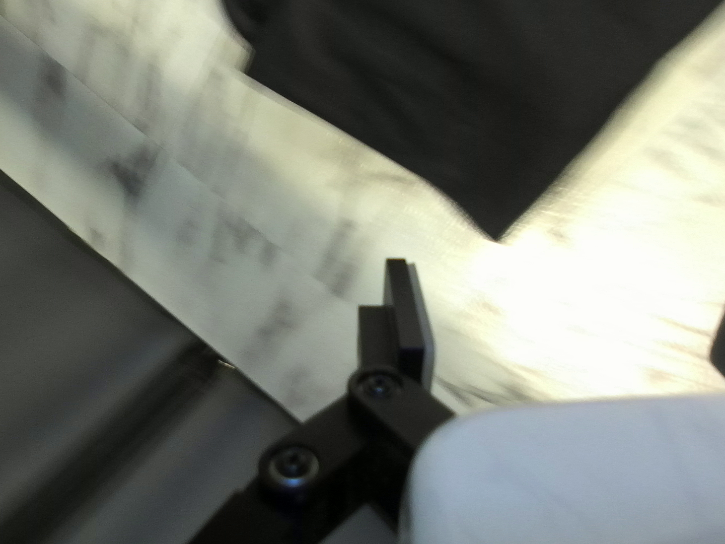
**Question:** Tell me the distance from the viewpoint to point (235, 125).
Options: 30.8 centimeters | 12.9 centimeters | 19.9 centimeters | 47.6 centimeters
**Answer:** 47.6 centimeters

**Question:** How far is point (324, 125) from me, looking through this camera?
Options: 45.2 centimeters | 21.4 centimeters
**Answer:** 45.2 centimeters

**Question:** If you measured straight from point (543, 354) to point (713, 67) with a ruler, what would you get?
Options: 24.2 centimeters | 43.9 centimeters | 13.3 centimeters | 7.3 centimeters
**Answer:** 24.2 centimeters

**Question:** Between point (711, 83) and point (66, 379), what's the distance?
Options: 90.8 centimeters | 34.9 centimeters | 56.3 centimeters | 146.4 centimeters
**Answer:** 56.3 centimeters

